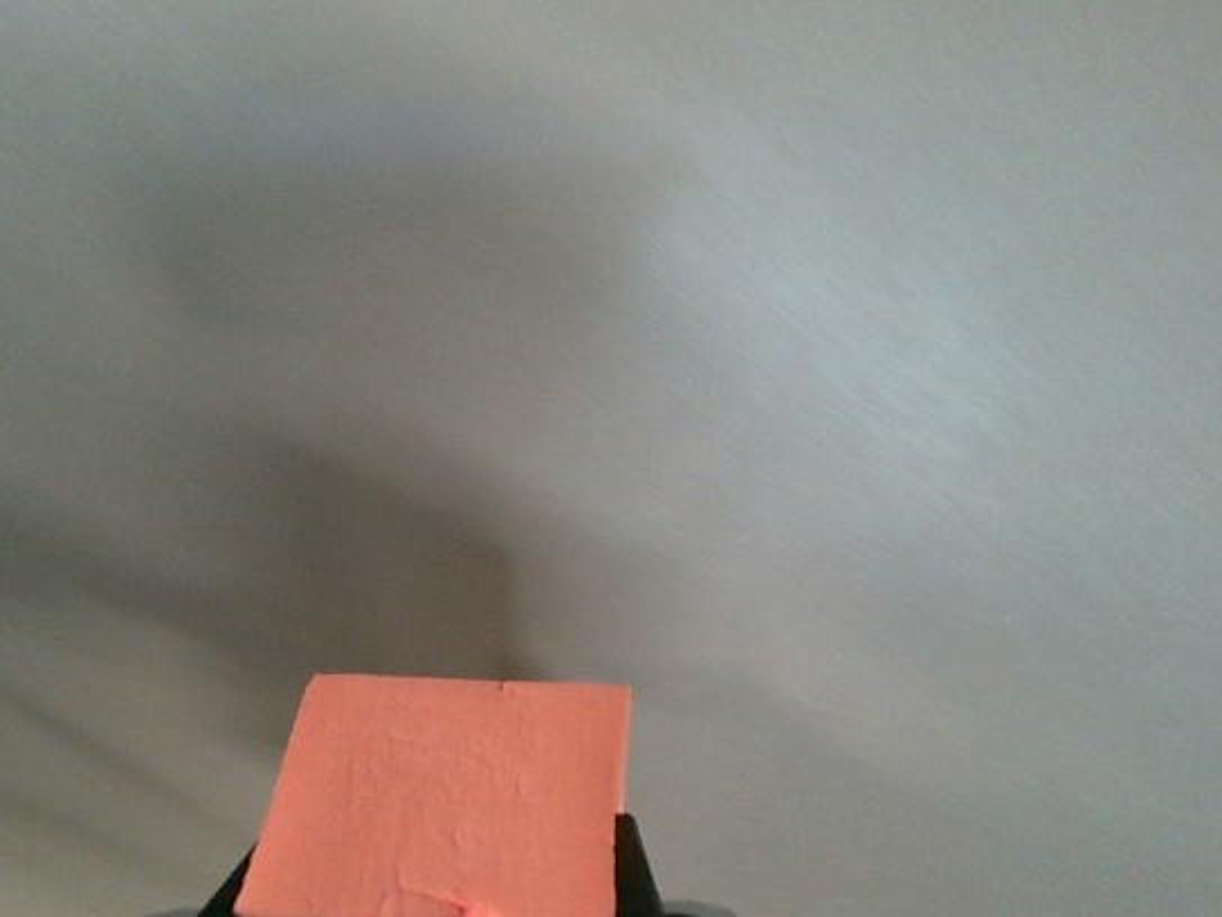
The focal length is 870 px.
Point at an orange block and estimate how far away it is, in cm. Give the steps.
Location: (425, 900)
Opposite edges: (249, 874), (612, 888)
Size in the image = √((612 - 249)² + (888 - 874)²) = 363 px
Actual size ≈ 5.6 cm
Distance = focal length · actual size / size in the image = 870 · 5.6 / 363 = 13.4 cm
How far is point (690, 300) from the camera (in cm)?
19.8
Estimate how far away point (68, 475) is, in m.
0.23
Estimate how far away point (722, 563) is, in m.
0.22
